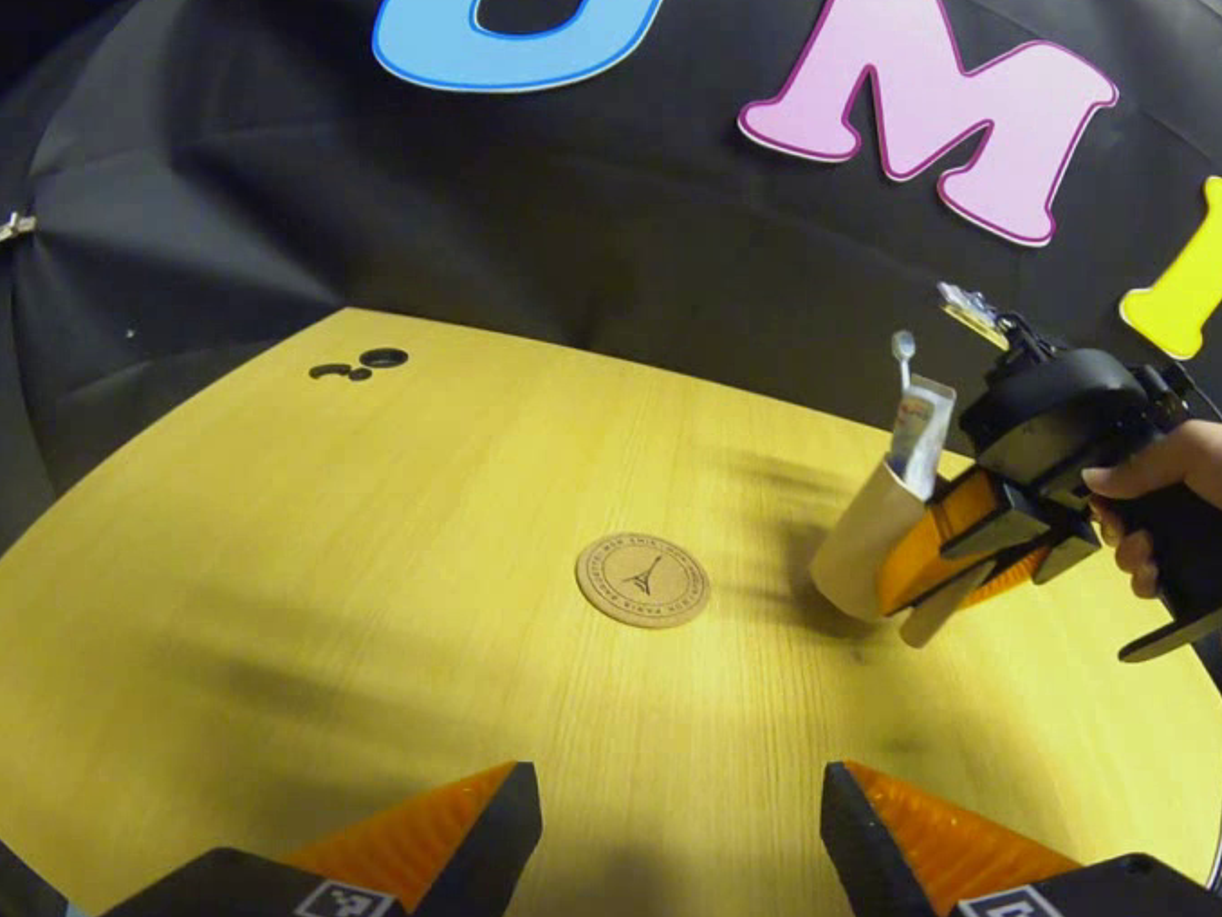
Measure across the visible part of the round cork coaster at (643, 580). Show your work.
Actual span ≈ 8.9 cm
Opposite edges: (576, 581), (708, 581)
Span in pixels = 708 − 576 = 132 px
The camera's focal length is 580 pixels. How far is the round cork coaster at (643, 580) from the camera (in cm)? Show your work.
Depth = focal length × actual span ÷ span in pixels = 580 × 8.9 ÷ 132 = 39.1 cm
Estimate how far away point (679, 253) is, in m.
0.54
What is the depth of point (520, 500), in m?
0.41
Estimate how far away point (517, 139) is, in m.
0.42
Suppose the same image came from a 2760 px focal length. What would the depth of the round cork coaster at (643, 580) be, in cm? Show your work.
Depth = focal length × actual span ÷ span in pixels = 2760 × 8.9 ÷ 132 = 186.1 cm
